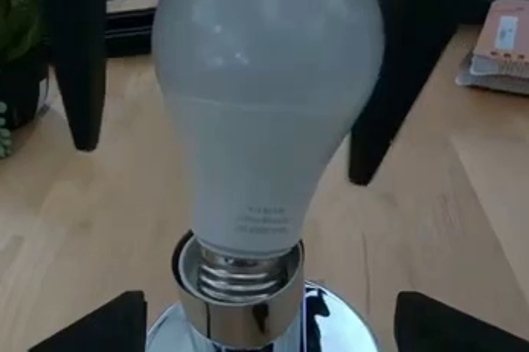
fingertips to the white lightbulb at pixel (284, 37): 5.7 centimetres.
